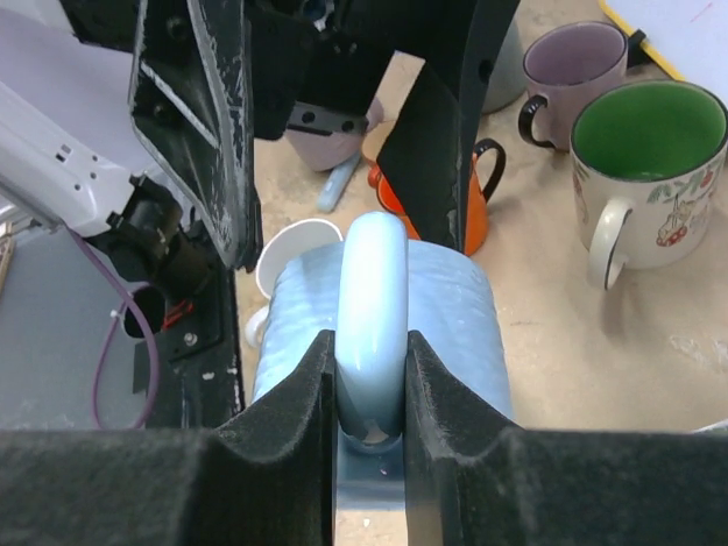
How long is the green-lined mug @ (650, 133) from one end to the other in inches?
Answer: 5.5
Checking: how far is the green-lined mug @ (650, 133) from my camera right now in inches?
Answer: 15.5
